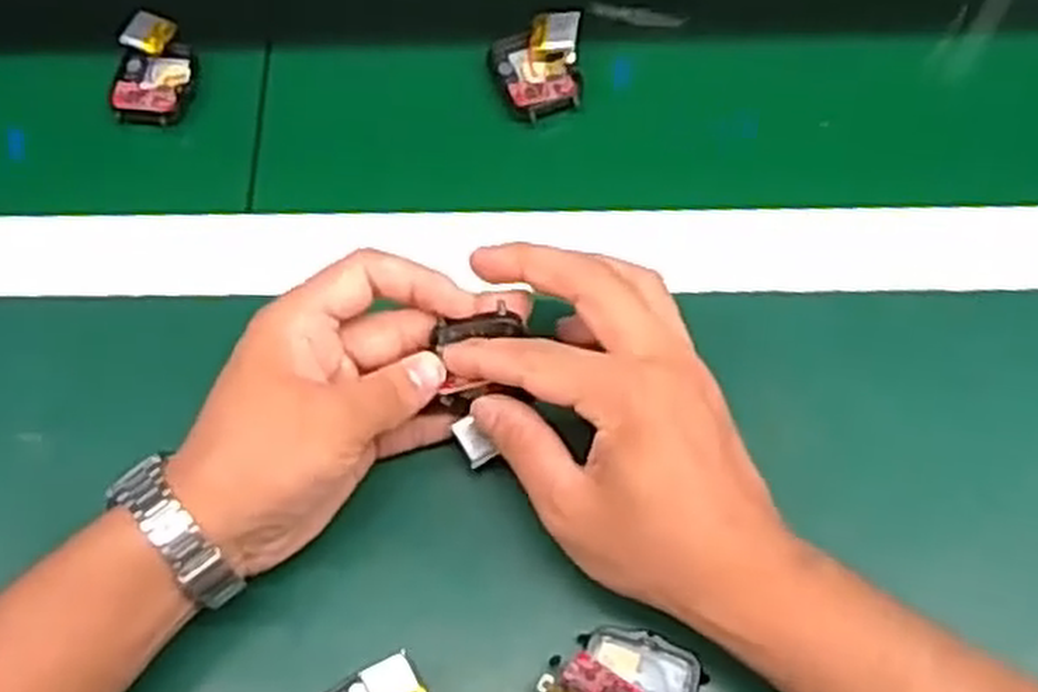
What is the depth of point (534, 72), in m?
0.47
